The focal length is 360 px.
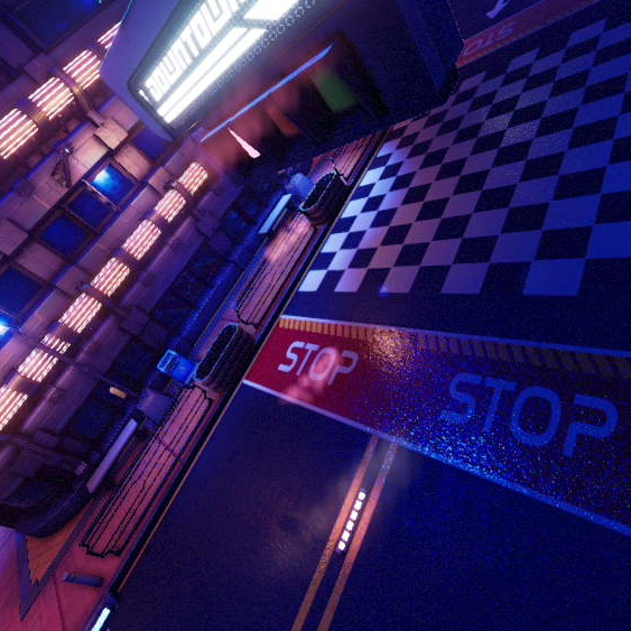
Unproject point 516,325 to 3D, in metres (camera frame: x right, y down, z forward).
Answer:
(4.01, 0.18, 7.42)

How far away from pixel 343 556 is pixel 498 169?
1046 cm

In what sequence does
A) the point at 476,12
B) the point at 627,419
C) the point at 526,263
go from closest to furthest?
the point at 627,419
the point at 526,263
the point at 476,12

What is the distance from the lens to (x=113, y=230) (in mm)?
12713

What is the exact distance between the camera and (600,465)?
5.48 meters

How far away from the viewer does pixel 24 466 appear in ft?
37.1

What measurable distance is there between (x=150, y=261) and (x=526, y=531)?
45.0 feet

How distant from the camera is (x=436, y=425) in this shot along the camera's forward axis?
23.7 ft

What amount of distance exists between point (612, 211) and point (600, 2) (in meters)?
10.2

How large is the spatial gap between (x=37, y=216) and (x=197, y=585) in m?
11.7

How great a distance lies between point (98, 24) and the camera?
1184 centimetres

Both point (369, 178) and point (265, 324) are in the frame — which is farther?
point (369, 178)

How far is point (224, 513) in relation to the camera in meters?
9.10

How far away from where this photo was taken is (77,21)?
1200cm

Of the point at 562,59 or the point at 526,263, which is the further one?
the point at 562,59

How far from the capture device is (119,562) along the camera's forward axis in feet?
33.2

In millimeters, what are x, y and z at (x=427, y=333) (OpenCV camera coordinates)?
(2613, 398, 8584)

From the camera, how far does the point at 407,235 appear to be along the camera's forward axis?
36.5ft

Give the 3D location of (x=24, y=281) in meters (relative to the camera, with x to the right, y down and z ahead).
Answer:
(-9.86, -1.15, 11.61)

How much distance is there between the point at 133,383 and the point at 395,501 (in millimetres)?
11299

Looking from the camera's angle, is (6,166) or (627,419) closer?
(627,419)

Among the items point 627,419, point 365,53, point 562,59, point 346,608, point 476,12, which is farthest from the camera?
point 476,12

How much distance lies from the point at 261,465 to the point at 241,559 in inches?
77.8
